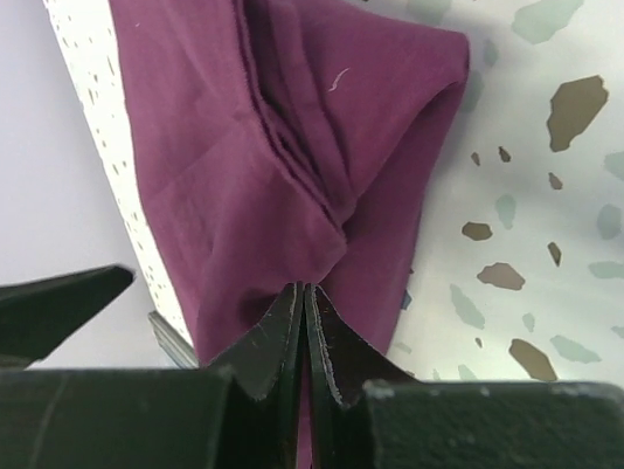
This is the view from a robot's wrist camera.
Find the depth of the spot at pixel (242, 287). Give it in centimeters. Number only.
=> 16.6
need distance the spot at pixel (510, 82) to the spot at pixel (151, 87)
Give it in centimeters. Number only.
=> 15.4
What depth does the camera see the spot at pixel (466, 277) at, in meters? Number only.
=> 0.198
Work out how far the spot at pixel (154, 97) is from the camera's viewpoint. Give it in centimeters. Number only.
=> 21.5
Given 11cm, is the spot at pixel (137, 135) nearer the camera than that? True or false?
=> false
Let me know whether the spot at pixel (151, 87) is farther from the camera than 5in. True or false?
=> true
